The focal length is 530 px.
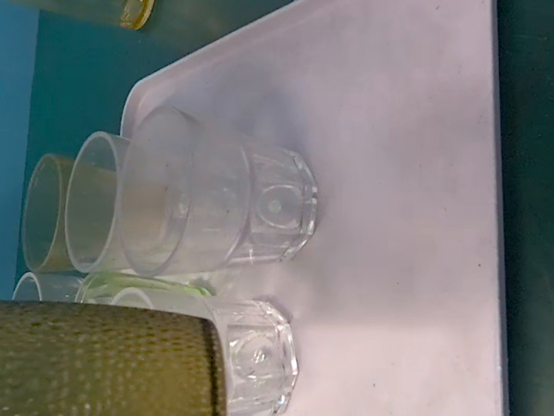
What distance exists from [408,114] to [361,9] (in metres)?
0.074

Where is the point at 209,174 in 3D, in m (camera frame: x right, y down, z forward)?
(-0.032, -0.017, 0.264)

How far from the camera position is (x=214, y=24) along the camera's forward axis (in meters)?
0.434

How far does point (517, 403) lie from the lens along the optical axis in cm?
21.7

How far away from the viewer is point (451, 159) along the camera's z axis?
0.809 feet

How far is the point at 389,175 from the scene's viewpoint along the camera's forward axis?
10.86 inches

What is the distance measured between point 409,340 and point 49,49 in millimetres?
718

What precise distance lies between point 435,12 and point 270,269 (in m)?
0.177

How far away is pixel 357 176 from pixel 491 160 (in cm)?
8.4

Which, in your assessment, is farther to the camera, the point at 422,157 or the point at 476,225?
the point at 422,157

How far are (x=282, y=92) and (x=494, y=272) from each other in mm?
187

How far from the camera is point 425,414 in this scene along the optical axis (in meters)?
0.248

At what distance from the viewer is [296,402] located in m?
0.316

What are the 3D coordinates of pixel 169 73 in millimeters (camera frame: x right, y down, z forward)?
(-91, -111, 463)

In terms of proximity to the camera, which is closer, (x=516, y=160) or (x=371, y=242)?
(x=516, y=160)

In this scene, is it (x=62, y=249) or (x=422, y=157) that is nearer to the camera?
(x=422, y=157)

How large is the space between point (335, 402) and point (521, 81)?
18.2 centimetres

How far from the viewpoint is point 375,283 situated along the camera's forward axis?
0.277 m

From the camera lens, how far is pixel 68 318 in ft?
0.646

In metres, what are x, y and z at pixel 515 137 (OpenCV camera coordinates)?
(0.107, -0.030, 0.225)

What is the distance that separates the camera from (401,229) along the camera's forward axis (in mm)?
267

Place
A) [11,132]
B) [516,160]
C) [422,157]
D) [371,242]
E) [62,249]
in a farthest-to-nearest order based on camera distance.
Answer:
[11,132], [62,249], [371,242], [422,157], [516,160]

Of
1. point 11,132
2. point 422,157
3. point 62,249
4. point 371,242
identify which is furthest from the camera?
point 11,132
